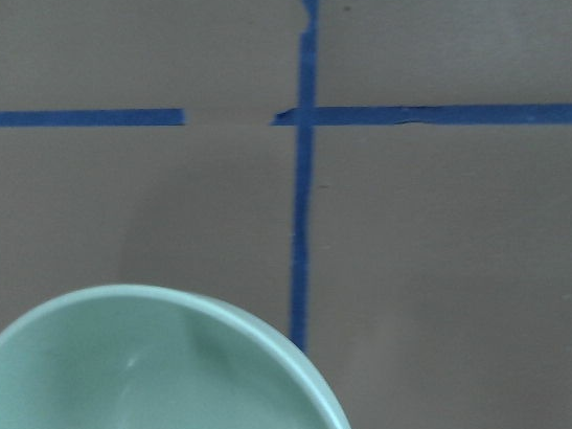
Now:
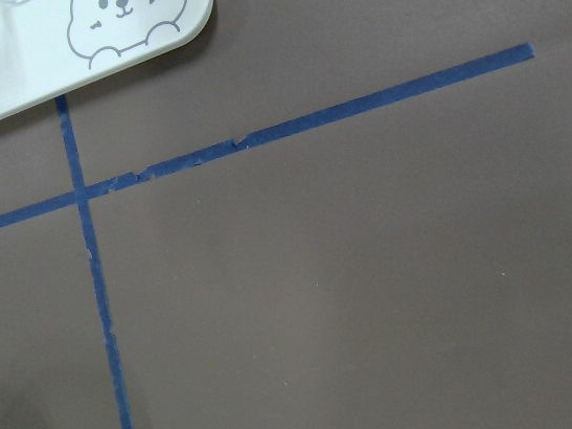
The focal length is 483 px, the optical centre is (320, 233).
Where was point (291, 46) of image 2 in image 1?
[29, 40]
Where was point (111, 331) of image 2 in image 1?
out of view
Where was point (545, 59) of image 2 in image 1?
[237, 124]
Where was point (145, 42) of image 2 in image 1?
out of view
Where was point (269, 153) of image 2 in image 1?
out of view
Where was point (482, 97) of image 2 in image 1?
[175, 146]
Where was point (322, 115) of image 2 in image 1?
[39, 119]
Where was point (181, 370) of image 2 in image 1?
out of view
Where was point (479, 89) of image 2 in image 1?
[174, 137]
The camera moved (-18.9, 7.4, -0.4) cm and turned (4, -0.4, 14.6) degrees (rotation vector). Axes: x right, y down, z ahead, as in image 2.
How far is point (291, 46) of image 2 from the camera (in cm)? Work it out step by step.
Same point in image 1: (29, 40)
Lens distortion: small
Without the rotation = (29, 40) rotated by (-4, 0.4, -14.6) degrees = (5, 155)
Disparity in x = 5 − 291 = -286 px
Pixels from centre = 5 − 320 = -315 px
Depth = (focal length × move right − pixels from centre × move ahead) ÷ disparity = (483 × (-18.9) − (-315) × (-0.4)) ÷ (-286) = (-9128.7 − 126) ÷ (-286) = -9254.7 ÷ (-286) = 32.4 cm
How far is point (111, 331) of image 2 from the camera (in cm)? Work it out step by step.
Same point in image 1: out of view, so can't triangulate
Estimated depth ≈ 35.7 cm
